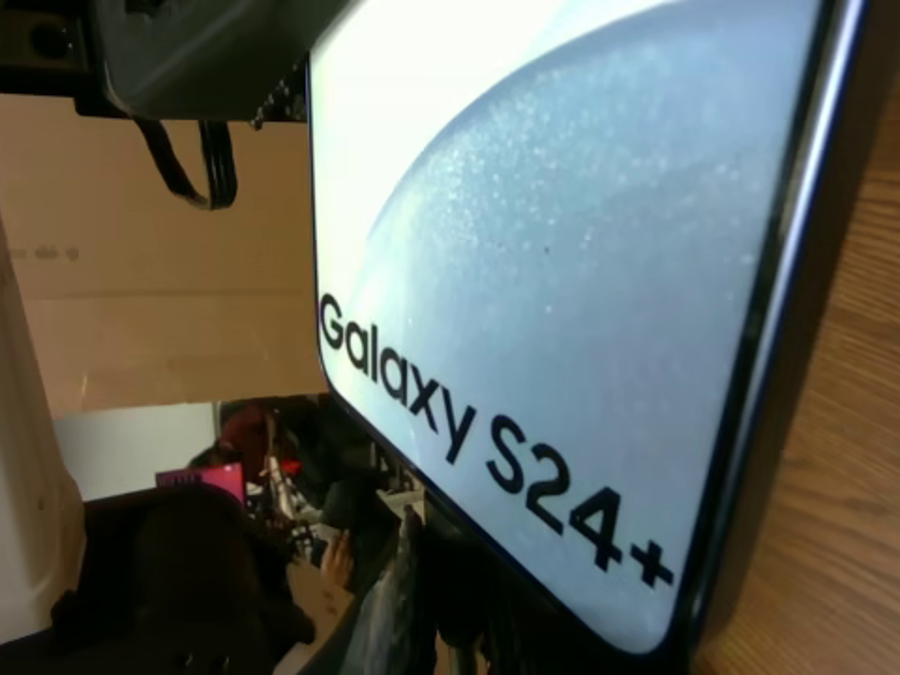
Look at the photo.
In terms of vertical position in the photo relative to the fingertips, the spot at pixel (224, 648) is further down.
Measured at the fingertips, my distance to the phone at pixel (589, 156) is 6.8 centimetres.
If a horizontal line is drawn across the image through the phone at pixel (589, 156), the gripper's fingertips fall below it.
